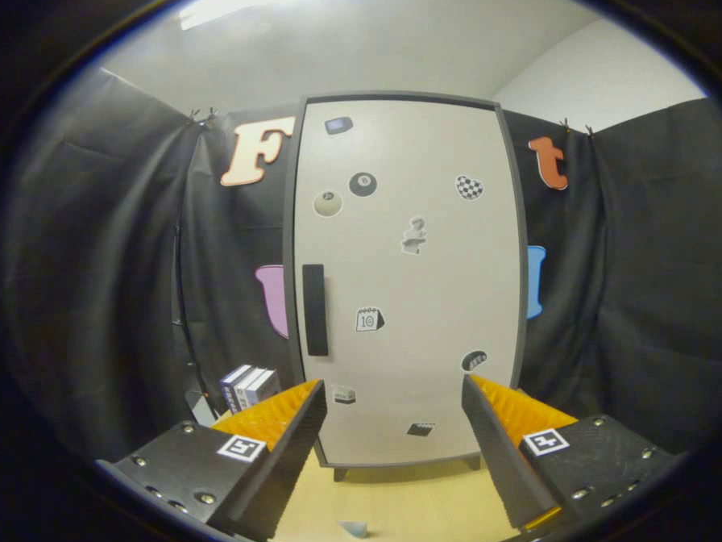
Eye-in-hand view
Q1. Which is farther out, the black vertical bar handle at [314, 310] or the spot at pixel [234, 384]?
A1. It's the spot at pixel [234, 384].

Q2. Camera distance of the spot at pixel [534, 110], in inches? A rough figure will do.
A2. It's 50 in away.

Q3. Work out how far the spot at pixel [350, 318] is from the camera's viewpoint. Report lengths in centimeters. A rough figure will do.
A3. The depth is 39 cm.

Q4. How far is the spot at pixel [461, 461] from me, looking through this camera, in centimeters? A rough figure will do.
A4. Looks like 47 cm.

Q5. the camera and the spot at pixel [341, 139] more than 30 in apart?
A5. no

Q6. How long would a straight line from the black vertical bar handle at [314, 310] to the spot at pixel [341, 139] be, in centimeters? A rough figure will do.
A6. 32 cm

